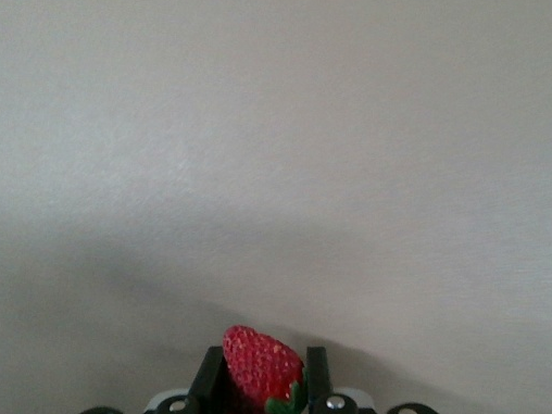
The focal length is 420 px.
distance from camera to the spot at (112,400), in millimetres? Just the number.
199
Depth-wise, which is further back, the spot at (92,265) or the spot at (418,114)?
spot at (92,265)
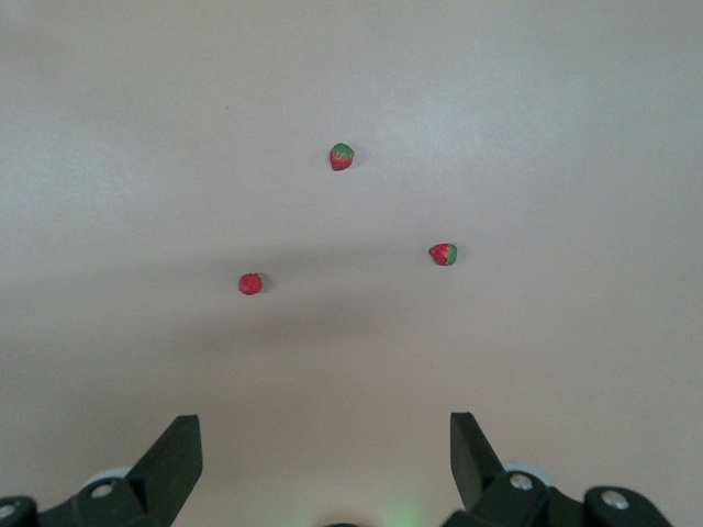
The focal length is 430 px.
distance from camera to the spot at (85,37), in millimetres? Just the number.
570
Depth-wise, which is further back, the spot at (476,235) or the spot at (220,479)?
spot at (220,479)
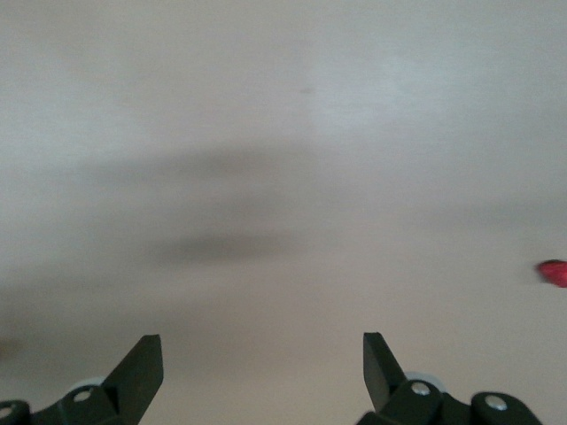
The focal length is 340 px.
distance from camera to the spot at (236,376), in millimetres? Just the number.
459
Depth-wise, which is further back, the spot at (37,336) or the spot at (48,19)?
spot at (37,336)
